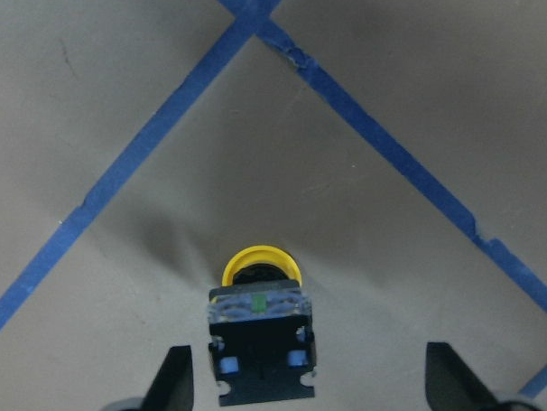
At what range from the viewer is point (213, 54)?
7.49 inches

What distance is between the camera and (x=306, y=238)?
0.206m

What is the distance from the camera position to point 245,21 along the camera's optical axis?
18.9cm

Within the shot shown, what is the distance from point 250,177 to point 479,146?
0.112m

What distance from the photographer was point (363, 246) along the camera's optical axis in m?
0.208

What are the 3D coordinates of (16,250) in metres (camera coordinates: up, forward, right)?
(-0.022, 0.201, -0.123)

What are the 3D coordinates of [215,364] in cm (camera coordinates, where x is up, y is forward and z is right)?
(-5.2, 13.7, -1.9)

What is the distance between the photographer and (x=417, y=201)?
20.6 centimetres

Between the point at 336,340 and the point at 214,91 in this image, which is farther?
the point at 336,340

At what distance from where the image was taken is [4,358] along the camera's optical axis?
0.209m

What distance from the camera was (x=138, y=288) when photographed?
207 millimetres

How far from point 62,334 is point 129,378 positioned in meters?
0.040

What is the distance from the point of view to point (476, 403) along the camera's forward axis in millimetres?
110

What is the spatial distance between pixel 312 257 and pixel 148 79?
0.376 ft

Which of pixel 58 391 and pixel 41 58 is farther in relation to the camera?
pixel 58 391

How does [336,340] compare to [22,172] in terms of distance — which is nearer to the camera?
[22,172]

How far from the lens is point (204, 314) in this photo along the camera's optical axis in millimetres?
210

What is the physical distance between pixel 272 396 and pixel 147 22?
163 mm

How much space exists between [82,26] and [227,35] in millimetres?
64

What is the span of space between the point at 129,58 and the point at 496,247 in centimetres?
20.0

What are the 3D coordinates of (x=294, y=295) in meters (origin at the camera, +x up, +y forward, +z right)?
(-0.032, 0.149, 0.008)
